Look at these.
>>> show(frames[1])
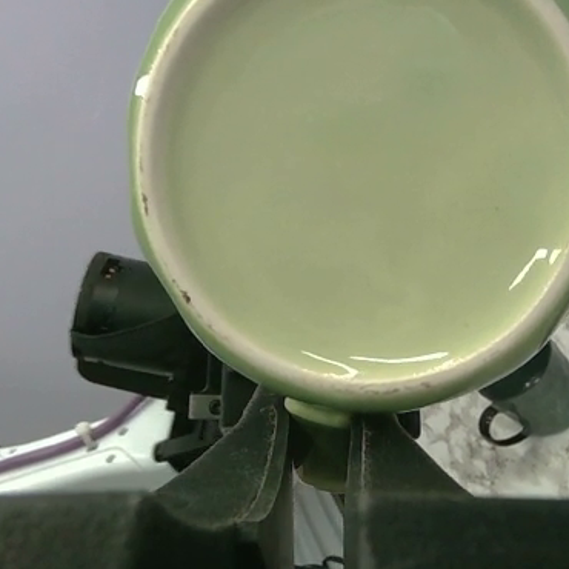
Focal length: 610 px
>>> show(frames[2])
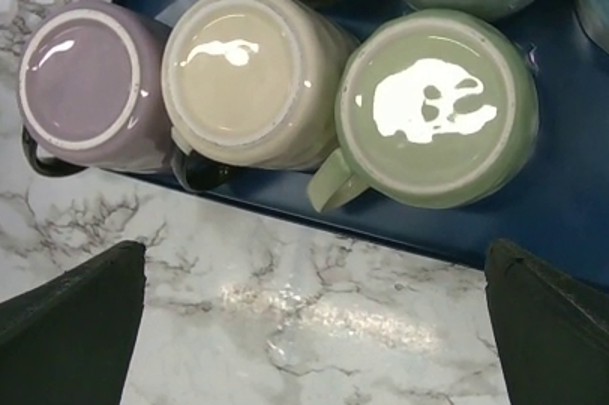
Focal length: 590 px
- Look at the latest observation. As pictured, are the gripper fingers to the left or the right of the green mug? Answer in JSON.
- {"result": "left"}
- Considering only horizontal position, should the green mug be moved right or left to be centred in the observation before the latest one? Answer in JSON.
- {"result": "left"}
